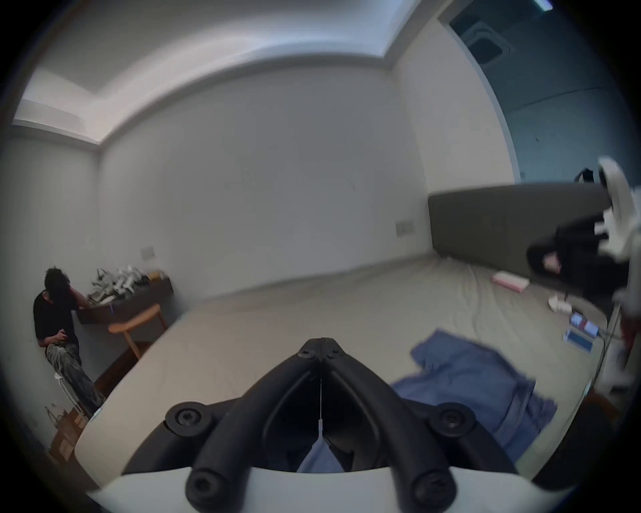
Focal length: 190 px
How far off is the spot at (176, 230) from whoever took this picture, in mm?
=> 1178mm
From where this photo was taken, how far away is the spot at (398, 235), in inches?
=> 57in
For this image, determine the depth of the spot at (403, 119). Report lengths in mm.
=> 1275mm
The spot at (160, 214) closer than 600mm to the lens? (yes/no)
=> No
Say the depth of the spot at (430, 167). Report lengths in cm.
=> 124cm
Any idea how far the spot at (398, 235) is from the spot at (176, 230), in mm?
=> 1762mm
